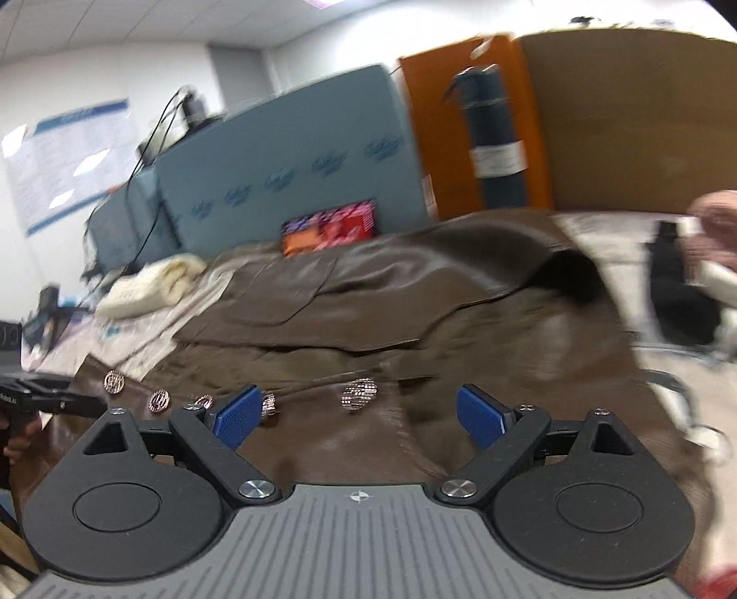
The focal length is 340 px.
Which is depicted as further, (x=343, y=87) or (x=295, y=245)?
(x=295, y=245)

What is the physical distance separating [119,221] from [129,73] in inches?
99.71

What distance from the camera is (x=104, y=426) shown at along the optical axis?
0.07m

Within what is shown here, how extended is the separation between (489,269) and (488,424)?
0.20 metres

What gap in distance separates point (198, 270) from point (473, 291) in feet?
1.65

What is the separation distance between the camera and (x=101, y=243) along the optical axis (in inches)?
31.64

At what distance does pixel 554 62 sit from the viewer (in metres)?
0.32

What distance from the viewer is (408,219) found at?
0.51 metres

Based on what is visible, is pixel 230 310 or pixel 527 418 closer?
pixel 527 418

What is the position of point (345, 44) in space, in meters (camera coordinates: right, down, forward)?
(-0.135, -3.128, 3.219)

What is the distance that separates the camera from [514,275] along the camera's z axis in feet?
0.82

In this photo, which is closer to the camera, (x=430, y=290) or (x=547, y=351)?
(x=547, y=351)

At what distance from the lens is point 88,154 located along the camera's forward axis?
1.75m

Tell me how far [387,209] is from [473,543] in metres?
0.50

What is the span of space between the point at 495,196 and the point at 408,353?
11.48 inches

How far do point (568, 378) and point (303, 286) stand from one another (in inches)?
11.02

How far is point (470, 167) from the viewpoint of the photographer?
0.46 m

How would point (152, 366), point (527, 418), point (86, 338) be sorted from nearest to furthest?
point (527, 418) < point (152, 366) < point (86, 338)

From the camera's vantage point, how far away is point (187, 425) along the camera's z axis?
76 mm

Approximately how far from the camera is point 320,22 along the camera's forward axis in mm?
3023

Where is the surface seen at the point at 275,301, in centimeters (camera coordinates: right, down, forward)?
(-8.8, -0.6, 36.4)

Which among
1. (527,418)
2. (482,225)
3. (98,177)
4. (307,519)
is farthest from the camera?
(98,177)

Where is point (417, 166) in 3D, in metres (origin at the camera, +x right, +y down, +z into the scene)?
(0.089, -0.209, 0.476)
